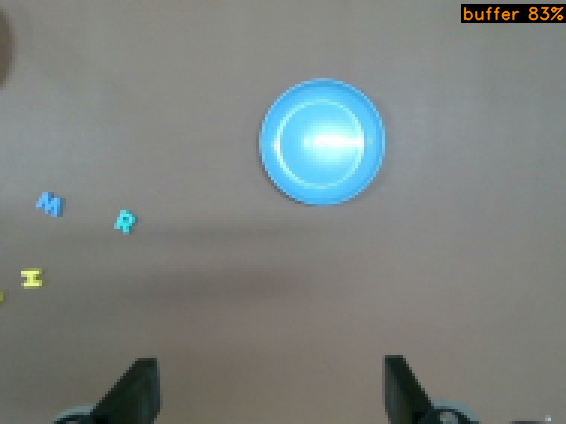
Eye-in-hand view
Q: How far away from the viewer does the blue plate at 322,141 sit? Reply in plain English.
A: From the lens, the blue plate at 322,141 is about 24.6 in away.
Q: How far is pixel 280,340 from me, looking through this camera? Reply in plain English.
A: Relative to the camera, pixel 280,340 sits at a depth of 26.3 in.
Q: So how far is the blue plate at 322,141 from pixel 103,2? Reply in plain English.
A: Between the blue plate at 322,141 and pixel 103,2, the distance is 16.5 in.
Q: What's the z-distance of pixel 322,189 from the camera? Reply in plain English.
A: The estimated depth of pixel 322,189 from the camera is 24.8 in.
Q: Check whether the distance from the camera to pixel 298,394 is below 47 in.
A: yes
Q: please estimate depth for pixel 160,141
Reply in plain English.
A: The camera depth at pixel 160,141 is 25.6 in.
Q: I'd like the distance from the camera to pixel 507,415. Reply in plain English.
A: Pixel 507,415 has a depth from the camera of 25.7 in.
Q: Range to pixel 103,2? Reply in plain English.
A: The range from the camera to pixel 103,2 is 25.0 in.
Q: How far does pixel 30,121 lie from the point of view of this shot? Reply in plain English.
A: Measured from the camera, pixel 30,121 is 26.1 in away.
